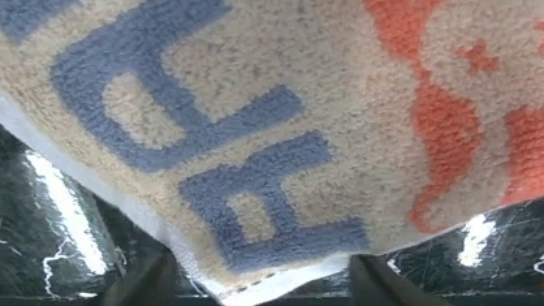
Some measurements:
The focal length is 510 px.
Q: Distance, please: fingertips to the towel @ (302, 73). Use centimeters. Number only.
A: 6.4
